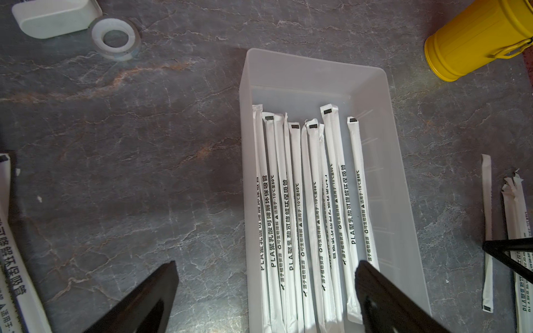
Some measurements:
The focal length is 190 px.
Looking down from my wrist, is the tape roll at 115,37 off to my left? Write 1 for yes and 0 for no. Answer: 1
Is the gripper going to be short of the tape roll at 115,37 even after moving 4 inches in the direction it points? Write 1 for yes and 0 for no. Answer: 1
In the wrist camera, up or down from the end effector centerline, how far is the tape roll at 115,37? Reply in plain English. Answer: Looks like 4.4 inches up.
